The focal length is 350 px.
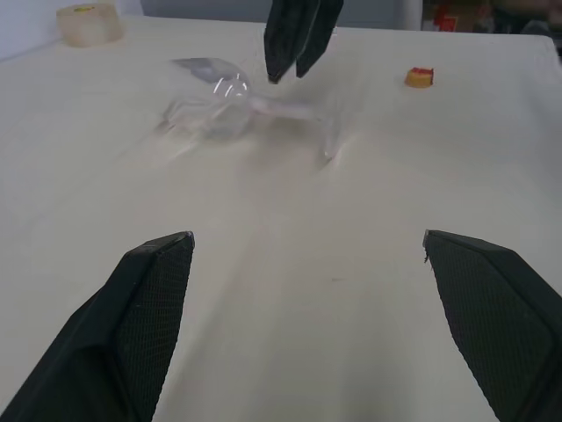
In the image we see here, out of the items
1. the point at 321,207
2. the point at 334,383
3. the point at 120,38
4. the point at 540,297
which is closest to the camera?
the point at 540,297

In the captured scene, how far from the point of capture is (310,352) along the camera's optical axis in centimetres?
16.6

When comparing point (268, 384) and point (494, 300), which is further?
point (268, 384)

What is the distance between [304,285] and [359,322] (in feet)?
0.121

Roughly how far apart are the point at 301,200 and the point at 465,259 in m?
0.170

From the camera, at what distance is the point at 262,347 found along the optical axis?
0.558 feet

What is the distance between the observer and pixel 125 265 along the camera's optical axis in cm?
7.3

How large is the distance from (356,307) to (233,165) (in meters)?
0.156

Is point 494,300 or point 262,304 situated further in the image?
point 262,304

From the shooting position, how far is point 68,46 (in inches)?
22.32

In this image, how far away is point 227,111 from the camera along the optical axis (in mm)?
317

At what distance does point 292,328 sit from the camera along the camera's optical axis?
0.580 feet

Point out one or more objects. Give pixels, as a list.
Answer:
- wine glass (230, 98)

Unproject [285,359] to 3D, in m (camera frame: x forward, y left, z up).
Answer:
(0.164, -0.003, -0.069)

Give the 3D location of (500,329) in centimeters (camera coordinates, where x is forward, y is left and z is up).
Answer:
(6.8, -4.4, -2.3)

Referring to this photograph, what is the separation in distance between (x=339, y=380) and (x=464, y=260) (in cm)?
9.7

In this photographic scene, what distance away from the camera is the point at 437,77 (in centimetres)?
38.9

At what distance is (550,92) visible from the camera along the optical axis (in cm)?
34.8
